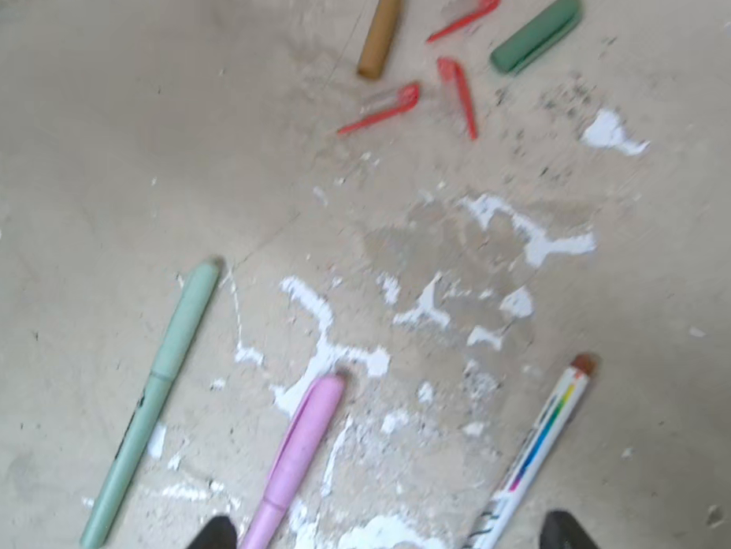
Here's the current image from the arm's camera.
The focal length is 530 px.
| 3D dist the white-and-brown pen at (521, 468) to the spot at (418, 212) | 12.5 centimetres. |
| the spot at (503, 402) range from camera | 24.5 centimetres. |
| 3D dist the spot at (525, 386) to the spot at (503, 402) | 1.2 centimetres. |
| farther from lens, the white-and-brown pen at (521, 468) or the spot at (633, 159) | The spot at (633, 159). |
